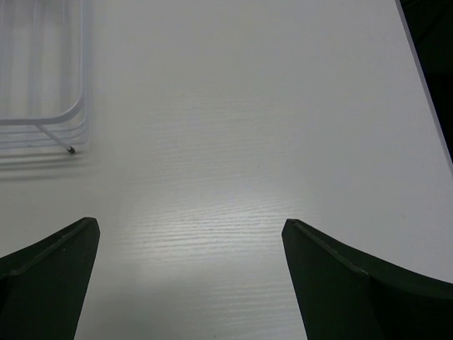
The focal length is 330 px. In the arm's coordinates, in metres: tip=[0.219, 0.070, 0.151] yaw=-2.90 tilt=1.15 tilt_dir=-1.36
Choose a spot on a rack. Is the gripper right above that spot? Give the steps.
Rack: pixel (2, 82)
Going straight down, the gripper lands at: (179, 254)
Gap right in the picture ≈ -0.184 m
Gap up in the picture ≈ 0.174 m
Picture right, in the arm's axes = (cos(yaw), sin(yaw)) = (cos(-2.90), sin(-2.90)) = (-0.971, -0.239)
Picture up, in the arm's axes = (-sin(yaw), cos(yaw)) = (0.239, -0.971)
Move = gap right * picture right + gap up * picture up = -0.184 * (-0.971, -0.239) + 0.174 * (0.239, -0.971) = (0.220, -0.125) m
Target = tip + move = (0.219, 0.070) + (0.220, -0.125) = (0.439, -0.055) m
Distance to move = sqrt(0.220^2 + (-0.125)^2) = 0.253 m
Lined up (within 0.02 m)? 0.253 >= 0.02, so no
